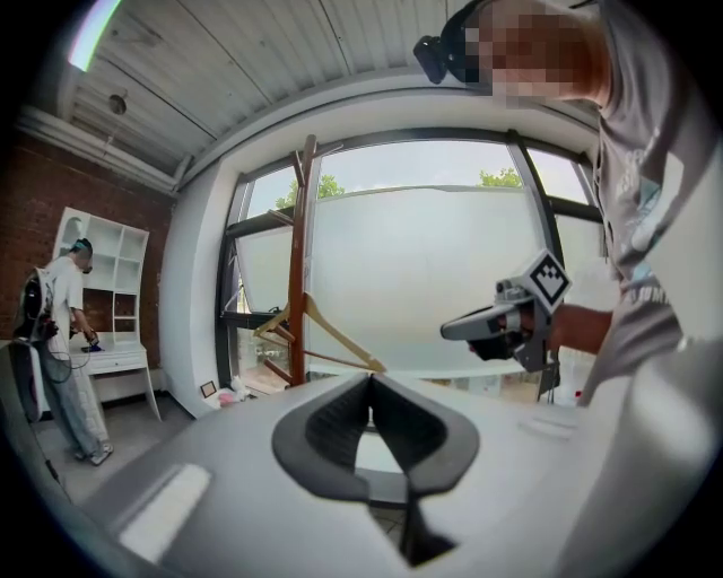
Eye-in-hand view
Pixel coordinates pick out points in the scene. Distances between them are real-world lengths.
**How much is the distance from the spot at pixel (235, 187) to the spot at pixel (355, 280)?**
Somewhere around 166.9 centimetres.

**Tell me the distance between the camera and the spot at pixel (235, 187).**
I'd say 138.9 centimetres.

**Now determine: the spot at pixel (209, 299) or the spot at pixel (494, 181), which is farther from the camera?**
I think the spot at pixel (209, 299).

**Where along the depth axis is the spot at pixel (369, 351), counting from the camera?**
Somewhere near 104.8 centimetres.

**Along the viewing direction, how far away is the spot at pixel (355, 280)?**
110.9 centimetres.

**What is the direct line distance between the spot at pixel (494, 181) and the spot at pixel (369, 351)?**
150.3 centimetres or so.

**Could you estimate how far the spot at pixel (341, 322) is from the camera?**
It's 111.0 centimetres away.

**From this vantage point, how far off is the spot at pixel (465, 371)?**
The spot at pixel (465, 371) sits about 88.6 centimetres away.

